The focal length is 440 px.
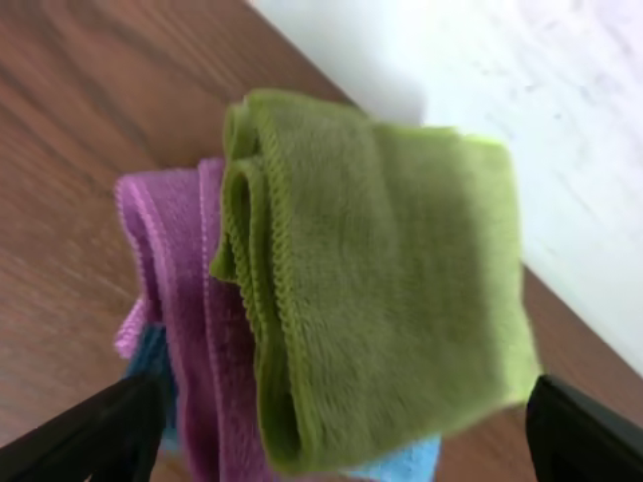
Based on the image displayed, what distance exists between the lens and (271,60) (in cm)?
28.9

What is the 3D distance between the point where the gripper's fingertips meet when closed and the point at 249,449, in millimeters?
63

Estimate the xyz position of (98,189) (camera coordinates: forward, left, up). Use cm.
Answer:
(22.4, 11.2, 2.6)

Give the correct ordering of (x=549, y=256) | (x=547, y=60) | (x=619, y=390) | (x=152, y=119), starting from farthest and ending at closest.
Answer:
(x=619, y=390) → (x=549, y=256) → (x=547, y=60) → (x=152, y=119)

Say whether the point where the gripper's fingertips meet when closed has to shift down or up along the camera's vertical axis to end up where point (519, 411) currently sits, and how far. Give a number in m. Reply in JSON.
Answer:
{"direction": "down", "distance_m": 0.106}

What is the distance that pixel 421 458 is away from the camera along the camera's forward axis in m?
0.206

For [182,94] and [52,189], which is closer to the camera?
[52,189]

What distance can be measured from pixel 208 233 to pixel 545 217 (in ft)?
1.012

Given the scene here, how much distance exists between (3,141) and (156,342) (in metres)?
0.134

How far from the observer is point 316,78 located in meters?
0.306

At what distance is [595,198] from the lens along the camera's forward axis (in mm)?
327

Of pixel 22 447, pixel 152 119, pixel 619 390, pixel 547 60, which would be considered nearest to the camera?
pixel 22 447

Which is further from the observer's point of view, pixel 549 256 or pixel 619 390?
pixel 619 390

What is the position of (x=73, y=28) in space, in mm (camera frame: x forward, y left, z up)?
(232, 130, 111)

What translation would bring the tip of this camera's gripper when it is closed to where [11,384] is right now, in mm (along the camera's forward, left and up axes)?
(99, 138, -29)

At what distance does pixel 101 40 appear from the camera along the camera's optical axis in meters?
0.237

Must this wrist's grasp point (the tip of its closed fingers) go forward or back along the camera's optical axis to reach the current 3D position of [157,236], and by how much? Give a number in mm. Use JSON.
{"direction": "forward", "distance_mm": 55}

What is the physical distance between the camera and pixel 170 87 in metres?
0.252

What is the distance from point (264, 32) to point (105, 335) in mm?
210

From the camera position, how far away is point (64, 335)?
20.7 cm

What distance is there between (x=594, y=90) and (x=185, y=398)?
291 millimetres

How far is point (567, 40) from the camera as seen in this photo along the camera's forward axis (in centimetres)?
25.3

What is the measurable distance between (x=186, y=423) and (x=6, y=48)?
20.0cm

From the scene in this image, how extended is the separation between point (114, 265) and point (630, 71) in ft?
1.024

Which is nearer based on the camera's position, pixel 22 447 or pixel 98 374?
pixel 22 447

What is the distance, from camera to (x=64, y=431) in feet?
0.223

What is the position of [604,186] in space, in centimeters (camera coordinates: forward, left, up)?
(31.6, -21.4, 4.1)
